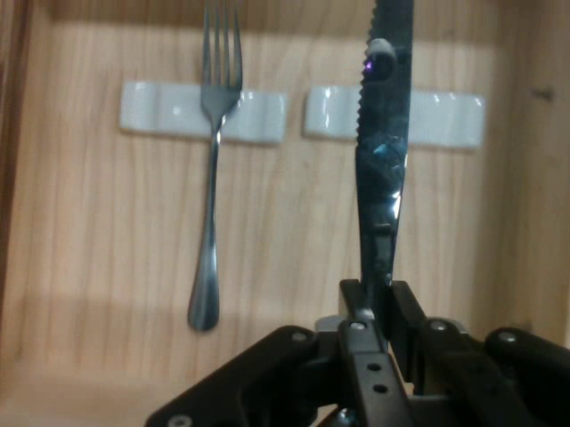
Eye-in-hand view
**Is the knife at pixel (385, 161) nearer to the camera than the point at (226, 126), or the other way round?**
knife at pixel (385, 161)

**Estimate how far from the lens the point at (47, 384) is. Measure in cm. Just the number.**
35.0

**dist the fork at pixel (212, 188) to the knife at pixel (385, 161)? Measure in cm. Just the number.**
21.5

